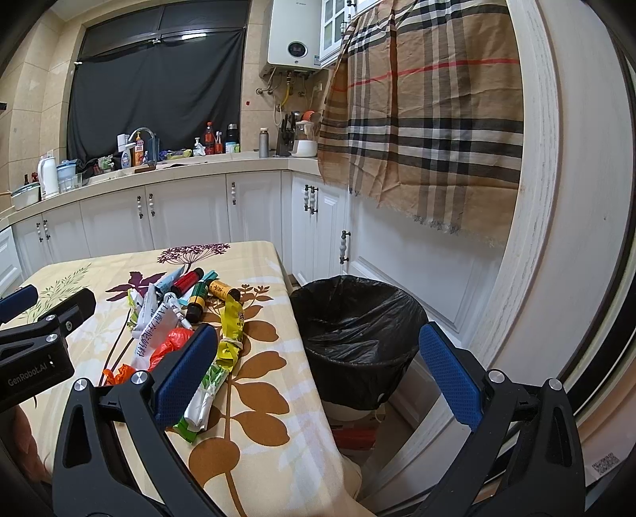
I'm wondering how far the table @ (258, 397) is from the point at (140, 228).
Approx. 48.7 inches
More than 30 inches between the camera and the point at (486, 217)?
No
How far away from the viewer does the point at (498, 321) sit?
Approx. 6.4 inches
